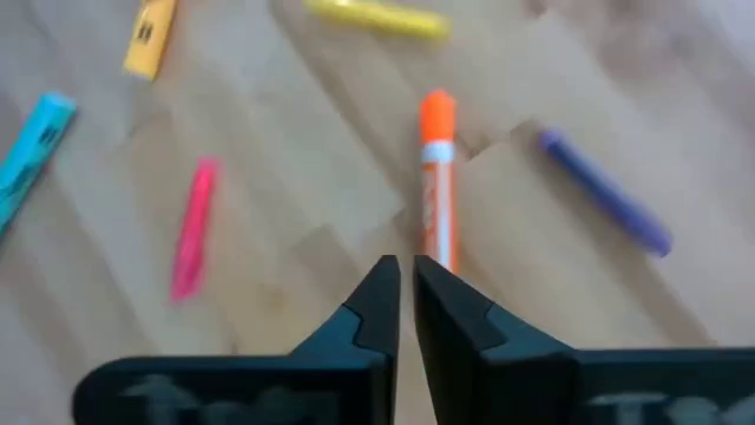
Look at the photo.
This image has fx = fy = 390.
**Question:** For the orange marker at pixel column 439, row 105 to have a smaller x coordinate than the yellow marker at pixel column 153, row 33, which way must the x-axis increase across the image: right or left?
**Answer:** left

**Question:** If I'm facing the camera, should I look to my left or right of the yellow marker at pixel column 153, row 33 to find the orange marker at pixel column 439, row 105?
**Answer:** left

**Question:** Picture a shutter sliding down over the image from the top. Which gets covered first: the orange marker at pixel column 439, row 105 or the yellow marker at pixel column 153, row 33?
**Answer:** the yellow marker

